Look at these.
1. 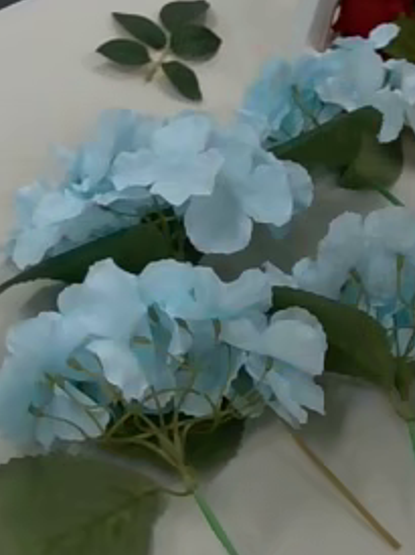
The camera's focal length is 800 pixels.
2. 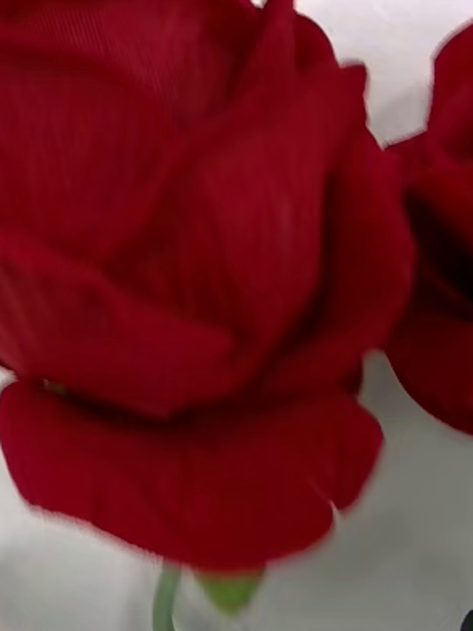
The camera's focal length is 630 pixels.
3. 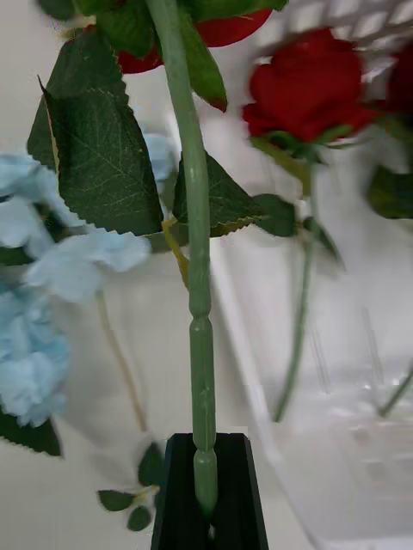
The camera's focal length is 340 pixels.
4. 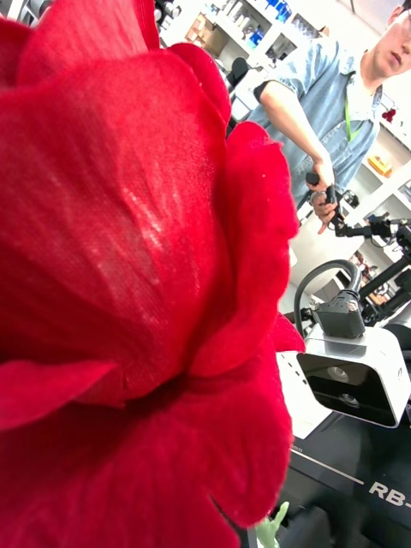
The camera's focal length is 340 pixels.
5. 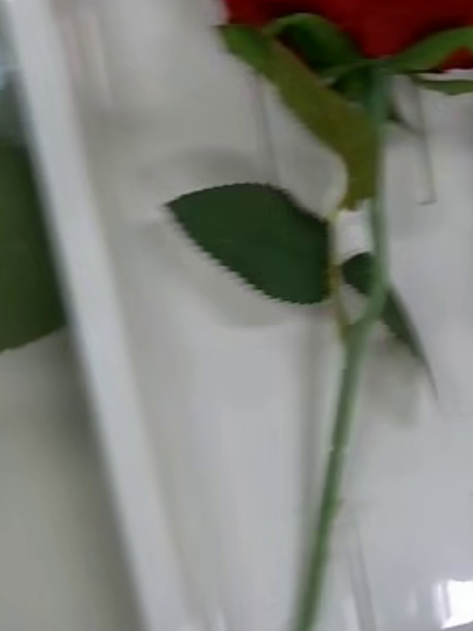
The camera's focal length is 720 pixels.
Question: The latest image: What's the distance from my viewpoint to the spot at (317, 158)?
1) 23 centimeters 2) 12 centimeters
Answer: 1

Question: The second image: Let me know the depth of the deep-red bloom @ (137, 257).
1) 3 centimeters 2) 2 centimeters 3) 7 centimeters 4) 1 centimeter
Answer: 3

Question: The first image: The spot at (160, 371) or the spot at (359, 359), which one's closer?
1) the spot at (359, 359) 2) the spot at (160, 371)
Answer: 2

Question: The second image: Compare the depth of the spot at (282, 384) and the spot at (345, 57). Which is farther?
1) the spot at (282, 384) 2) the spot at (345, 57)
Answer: 2

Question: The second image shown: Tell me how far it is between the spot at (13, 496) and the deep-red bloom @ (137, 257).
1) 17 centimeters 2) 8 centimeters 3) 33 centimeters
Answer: 2

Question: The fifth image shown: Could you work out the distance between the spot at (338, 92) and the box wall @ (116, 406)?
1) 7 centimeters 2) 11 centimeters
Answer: 2

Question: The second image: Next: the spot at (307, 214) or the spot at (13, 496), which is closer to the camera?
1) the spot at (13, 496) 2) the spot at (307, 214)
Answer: 2

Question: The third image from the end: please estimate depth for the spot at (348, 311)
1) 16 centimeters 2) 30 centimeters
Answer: 2

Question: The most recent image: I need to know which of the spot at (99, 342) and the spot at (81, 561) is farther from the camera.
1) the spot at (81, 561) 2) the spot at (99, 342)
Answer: 1

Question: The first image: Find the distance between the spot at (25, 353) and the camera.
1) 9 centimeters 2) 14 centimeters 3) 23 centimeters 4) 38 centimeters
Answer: 4

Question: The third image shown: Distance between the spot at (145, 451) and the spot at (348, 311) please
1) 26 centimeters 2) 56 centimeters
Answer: 1

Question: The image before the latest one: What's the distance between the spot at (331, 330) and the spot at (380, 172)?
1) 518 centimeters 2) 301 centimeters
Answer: 1

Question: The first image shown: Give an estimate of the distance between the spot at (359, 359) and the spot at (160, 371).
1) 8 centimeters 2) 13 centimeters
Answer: 2

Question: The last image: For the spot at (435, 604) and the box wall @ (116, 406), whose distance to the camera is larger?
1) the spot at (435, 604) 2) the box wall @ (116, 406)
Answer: 1

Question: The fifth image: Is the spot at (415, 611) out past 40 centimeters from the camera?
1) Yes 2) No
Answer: 2

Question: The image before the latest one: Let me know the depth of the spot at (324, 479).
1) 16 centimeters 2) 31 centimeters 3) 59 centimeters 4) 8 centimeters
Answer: 1

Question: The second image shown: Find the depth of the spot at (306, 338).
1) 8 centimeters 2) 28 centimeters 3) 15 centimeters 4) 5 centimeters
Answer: 1

